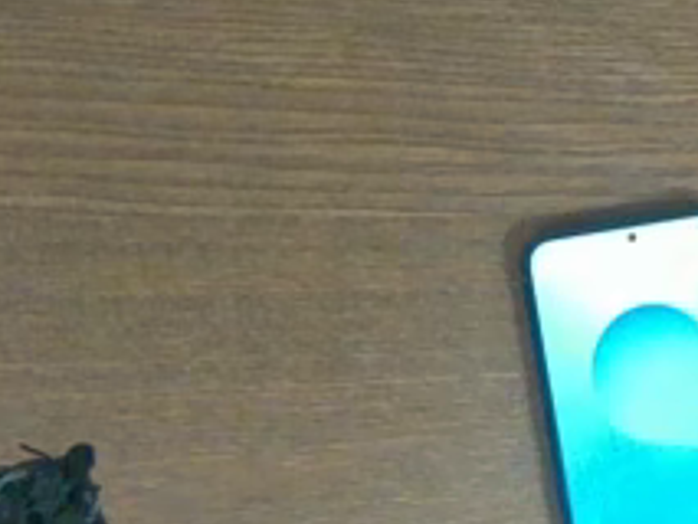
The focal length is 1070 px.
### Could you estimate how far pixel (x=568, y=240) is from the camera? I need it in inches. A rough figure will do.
Estimated at 14 inches.

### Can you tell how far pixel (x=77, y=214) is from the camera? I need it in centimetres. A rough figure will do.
35 centimetres, roughly.

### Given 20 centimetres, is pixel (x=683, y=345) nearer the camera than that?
No.

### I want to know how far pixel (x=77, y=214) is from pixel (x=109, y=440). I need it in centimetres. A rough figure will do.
Approximately 7 centimetres.

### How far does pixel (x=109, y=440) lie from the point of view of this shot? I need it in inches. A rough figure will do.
Depth: 14 inches.

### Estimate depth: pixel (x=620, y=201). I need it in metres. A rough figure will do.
Roughly 0.36 metres.

